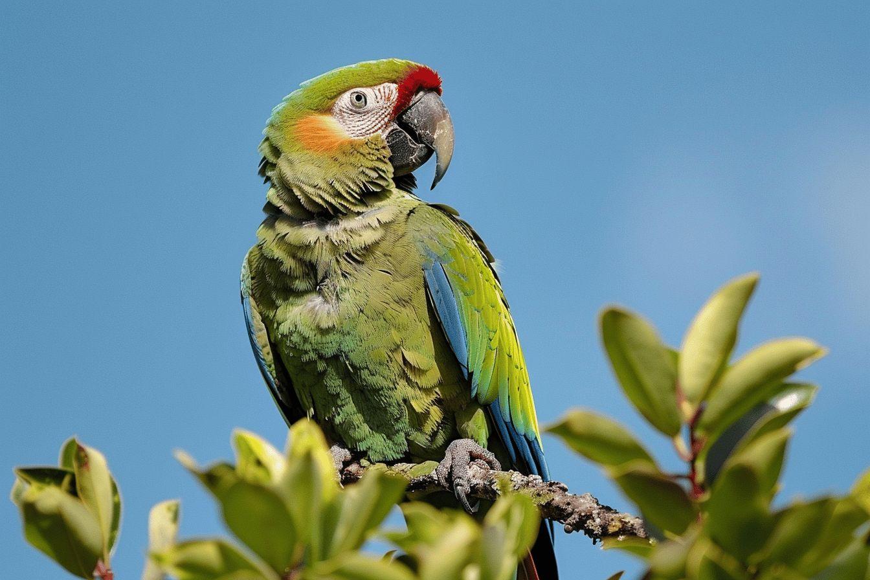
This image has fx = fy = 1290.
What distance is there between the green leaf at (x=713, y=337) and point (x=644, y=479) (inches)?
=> 4.8 inches
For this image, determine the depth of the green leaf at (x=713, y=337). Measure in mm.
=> 991 millimeters
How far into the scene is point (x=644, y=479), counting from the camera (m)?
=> 0.983 meters
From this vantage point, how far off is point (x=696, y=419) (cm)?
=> 99.7 centimeters
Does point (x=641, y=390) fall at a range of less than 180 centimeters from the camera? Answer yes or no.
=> yes
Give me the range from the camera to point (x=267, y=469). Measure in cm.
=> 102.4 centimeters
